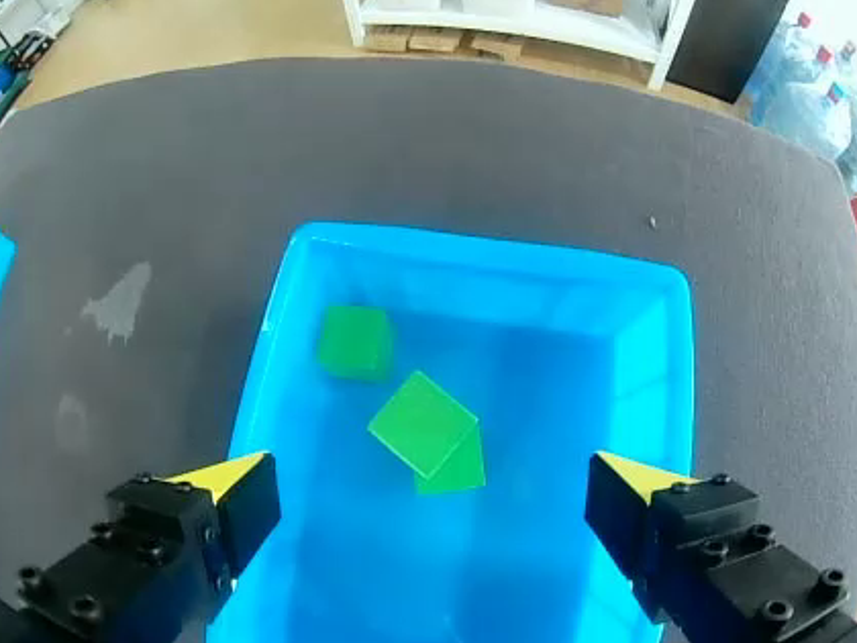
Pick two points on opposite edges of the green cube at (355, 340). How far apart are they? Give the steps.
Physical size: about 3.5 cm
Opposite edges: (352, 377), (358, 306)
Size in pixels = sqrt((358 - 352)^2 + (377 - 306)^2) = 71 px
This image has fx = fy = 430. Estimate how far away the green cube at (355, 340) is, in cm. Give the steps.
Depth = focal length * physical size / size in pixels = 430 * 3.5 / 71 = 21.2 cm
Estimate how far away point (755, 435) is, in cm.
19.8
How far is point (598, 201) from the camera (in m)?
0.26
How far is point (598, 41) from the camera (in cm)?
114.9
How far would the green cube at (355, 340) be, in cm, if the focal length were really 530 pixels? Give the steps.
Depth = focal length * physical size / size in pixels = 530 * 3.5 / 71 = 26.1 cm
